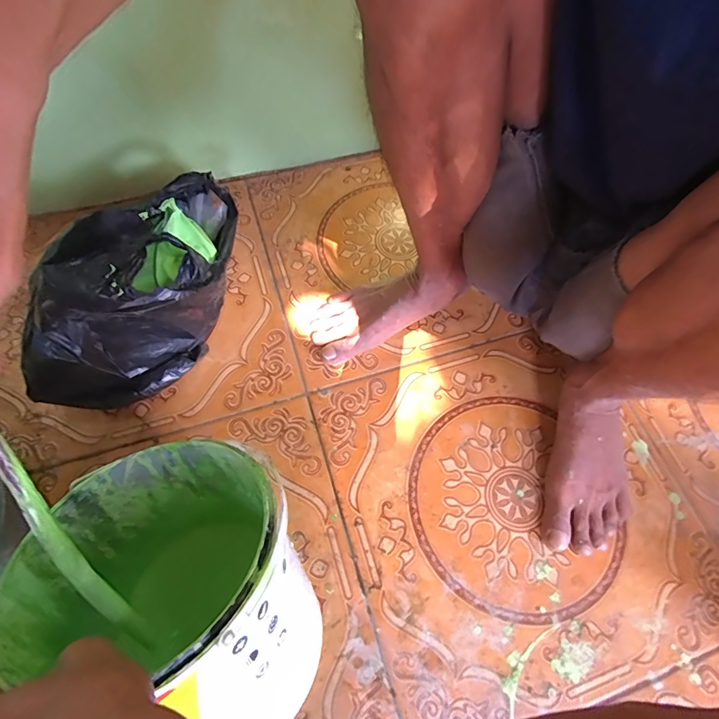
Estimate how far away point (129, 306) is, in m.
0.442
